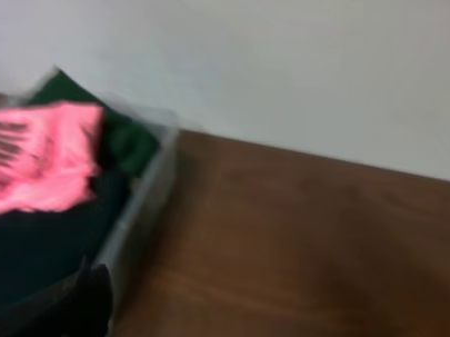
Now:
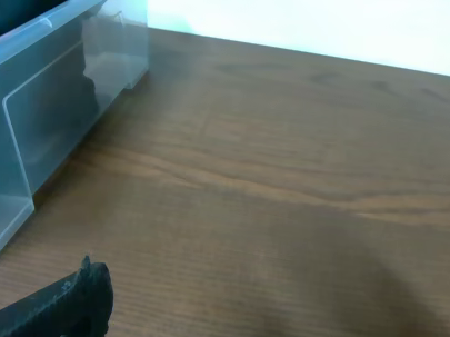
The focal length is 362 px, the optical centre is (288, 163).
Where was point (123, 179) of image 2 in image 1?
[164, 297]
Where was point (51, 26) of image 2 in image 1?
[126, 227]
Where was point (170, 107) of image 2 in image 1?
[192, 224]
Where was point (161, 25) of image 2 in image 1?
[182, 126]
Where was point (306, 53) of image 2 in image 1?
[296, 154]
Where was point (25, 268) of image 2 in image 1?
out of view
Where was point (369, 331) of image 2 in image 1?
out of view
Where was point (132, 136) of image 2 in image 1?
[167, 256]
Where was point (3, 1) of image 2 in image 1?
[98, 218]
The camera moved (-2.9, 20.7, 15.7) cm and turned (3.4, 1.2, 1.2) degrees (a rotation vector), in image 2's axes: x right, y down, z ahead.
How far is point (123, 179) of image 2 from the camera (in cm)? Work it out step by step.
In image 1: (164, 297)
Lens distortion: small
With the camera's turn undone = (164, 297) rotated by (-3.4, -1.2, -1.2) degrees = (155, 326)
Parallax in y = 326 - 179 = 147 px
Pixels from centre = 326 - 163 = 163 px
Depth = (focal length * move down - pixels from centre * move ahead) / parallax = (362 * 20.7 - 163 * 15.7) / 147 = (7493.4 - 2559.1) / 147 = 4934.3 / 147 = 33.6 cm
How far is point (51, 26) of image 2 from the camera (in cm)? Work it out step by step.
In image 1: (126, 227)
Lens distortion: small
With the camera's turn undone = (126, 227) rotated by (-3.4, -1.2, -1.2) degrees = (116, 254)
Parallax in y = 254 - 26 = 228 px
Pixels from centre = 254 - 163 = 91 px
Depth = (focal length * move down - pixels from centre * move ahead) / parallax = (362 * 20.7 - 91 * 15.7) / 228 = (7493.4 - 1428.7) / 228 = 6064.7 / 228 = 26.6 cm
